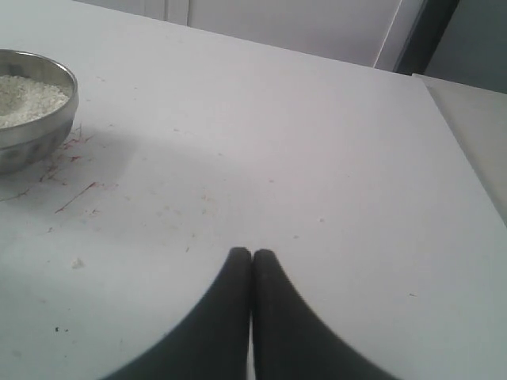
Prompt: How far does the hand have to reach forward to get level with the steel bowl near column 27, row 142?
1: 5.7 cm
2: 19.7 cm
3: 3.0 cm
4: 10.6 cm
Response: 2

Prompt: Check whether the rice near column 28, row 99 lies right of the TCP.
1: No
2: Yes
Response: 1

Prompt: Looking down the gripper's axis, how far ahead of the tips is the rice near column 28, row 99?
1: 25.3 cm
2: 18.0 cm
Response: 1

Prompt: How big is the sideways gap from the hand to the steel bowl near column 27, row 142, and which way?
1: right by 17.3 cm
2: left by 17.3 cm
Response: 2

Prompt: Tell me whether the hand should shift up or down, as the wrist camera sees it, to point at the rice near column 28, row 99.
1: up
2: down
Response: 1

